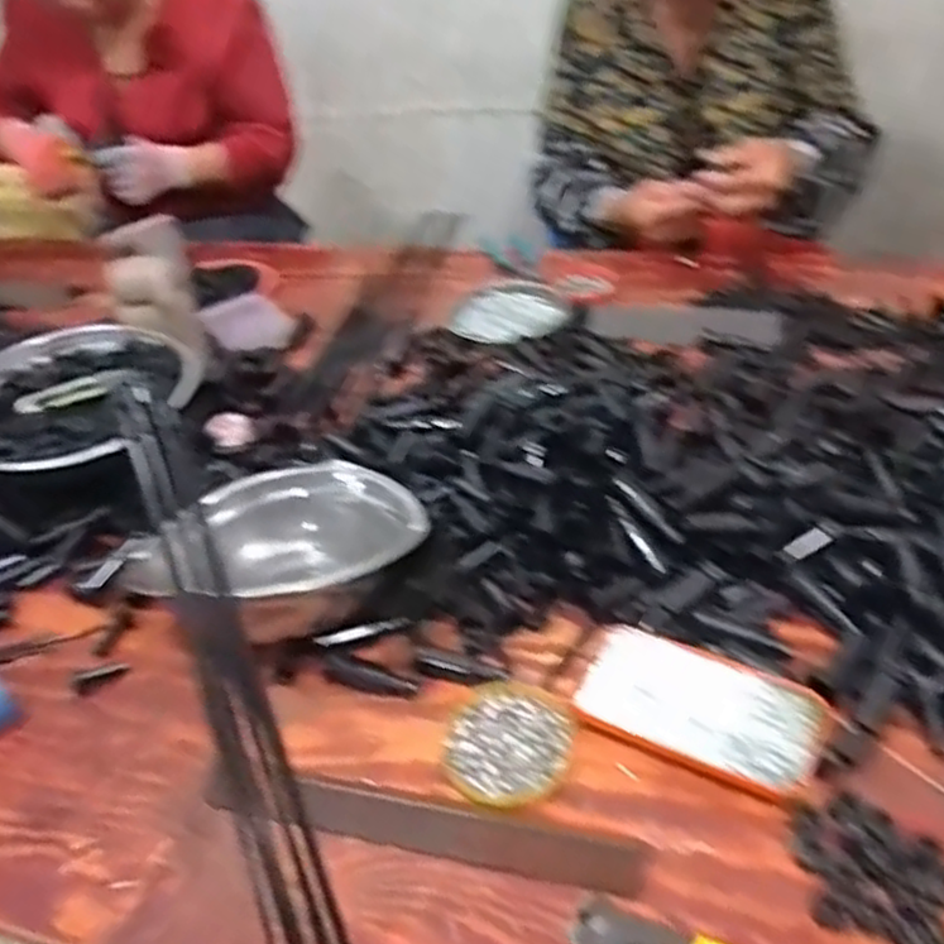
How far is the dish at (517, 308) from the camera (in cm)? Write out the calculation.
Edge pixels: (444, 325), (570, 300)
Physical span ≈ 14.8 cm
Span in pixels = sqrt((570 - 444)^2 + (325 - 300)^2) = 128 px
Focal length ≈ 890 px
Distance = focal length * physical span / span in pixels = 890 * 14.8 / 128 = 102.9 cm
